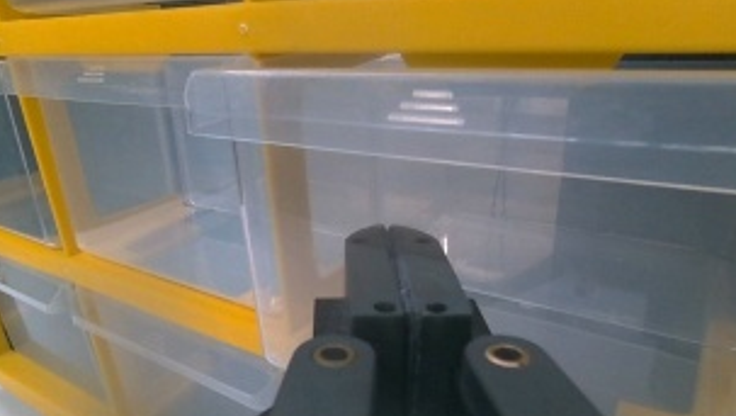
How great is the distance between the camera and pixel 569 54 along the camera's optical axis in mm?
94

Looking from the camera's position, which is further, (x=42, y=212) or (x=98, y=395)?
(x=98, y=395)

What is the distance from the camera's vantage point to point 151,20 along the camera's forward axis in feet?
0.479

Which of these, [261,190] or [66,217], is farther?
[66,217]

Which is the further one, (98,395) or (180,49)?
(98,395)

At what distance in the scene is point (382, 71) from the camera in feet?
0.302

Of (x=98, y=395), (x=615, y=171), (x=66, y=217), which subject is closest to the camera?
(x=615, y=171)

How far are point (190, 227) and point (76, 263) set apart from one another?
0.071 m

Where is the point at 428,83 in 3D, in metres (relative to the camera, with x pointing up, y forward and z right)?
(0.019, 0.085, 0.009)

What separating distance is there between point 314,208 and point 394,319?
7.2 cm

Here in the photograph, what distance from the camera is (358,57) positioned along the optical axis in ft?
0.334

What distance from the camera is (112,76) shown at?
6.27 inches

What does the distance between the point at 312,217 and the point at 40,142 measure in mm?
129

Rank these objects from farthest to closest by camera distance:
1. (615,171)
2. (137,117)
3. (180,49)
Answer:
1. (137,117)
2. (180,49)
3. (615,171)

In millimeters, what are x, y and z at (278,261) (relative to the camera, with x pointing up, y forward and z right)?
(-16, 158, -27)

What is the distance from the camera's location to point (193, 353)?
0.186m

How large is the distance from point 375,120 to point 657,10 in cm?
4.7

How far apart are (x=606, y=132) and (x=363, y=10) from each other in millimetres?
59

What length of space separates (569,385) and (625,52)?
0.057 metres

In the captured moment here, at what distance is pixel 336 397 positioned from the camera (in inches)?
2.48

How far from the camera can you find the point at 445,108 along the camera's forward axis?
85 millimetres

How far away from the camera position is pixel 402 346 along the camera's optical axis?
83 mm

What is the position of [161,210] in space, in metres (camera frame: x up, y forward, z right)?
(-0.001, 0.189, -0.075)
